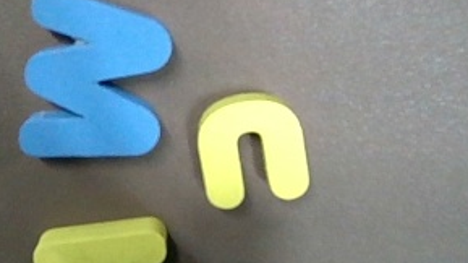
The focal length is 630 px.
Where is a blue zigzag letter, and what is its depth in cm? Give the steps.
Position in the image: (119, 41)
Edge pixels: (88, 155), (105, 2)
Size in pixels = √((105 − 88)² + (155 − 2)²) = 154 px
Physical size ≈ 3.4 cm
Distance = focal length × physical size / size in pixels = 630 × 3.4 / 154 = 13.9 cm
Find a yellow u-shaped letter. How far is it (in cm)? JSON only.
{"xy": [234, 117], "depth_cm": 13.7}
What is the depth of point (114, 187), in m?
0.15
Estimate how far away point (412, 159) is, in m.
0.14
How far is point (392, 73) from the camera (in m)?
0.14
